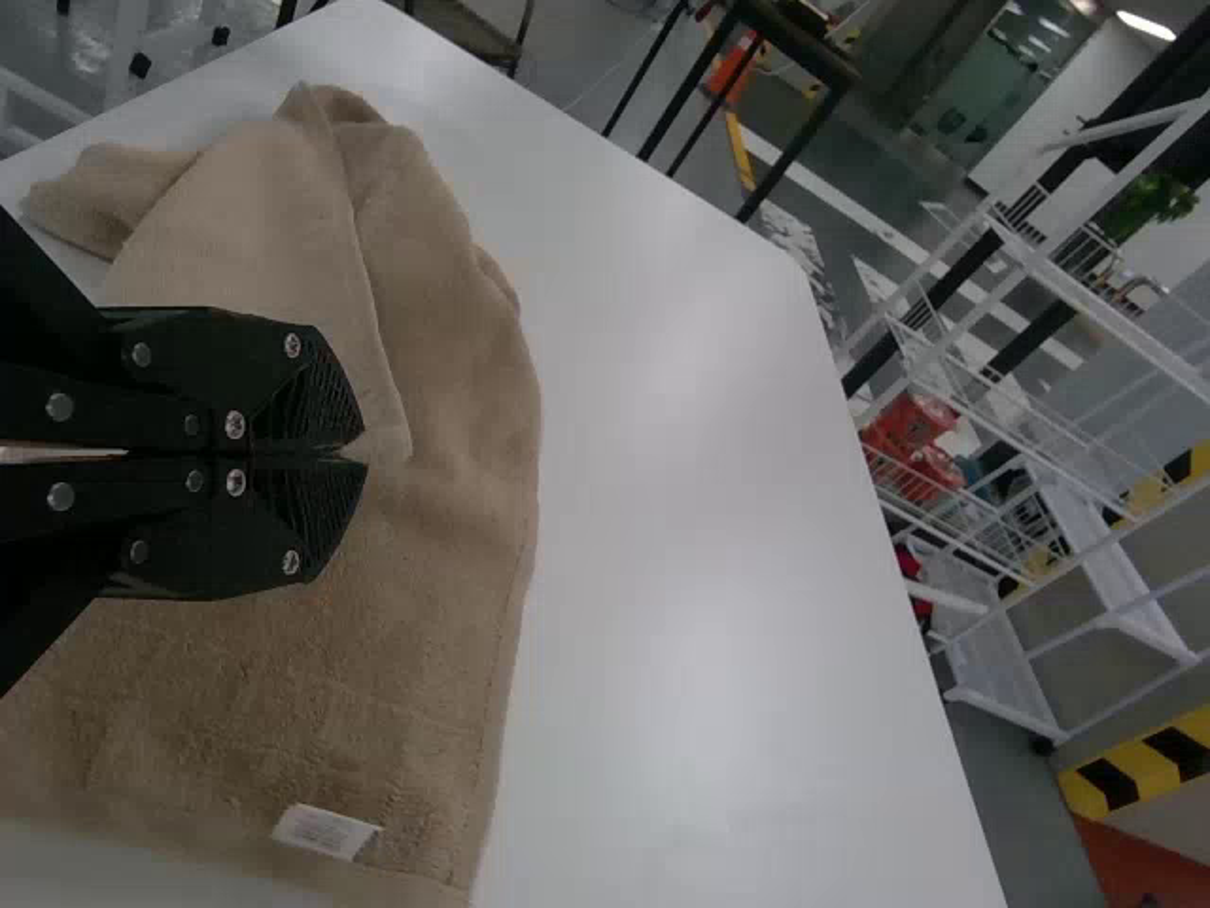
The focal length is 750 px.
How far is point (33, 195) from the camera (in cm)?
34.0
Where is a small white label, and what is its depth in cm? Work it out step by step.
Location: (328, 831)
Opposite edges: (279, 820), (365, 843)
Size in pixels = sqrt((365 - 279)^2 + (843 - 820)^2) = 89 px
Real size: about 2.7 cm
Distance = focal length * real size / size in pixels = 750 * 2.7 / 89 = 22.8 cm
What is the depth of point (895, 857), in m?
0.36
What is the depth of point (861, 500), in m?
0.59
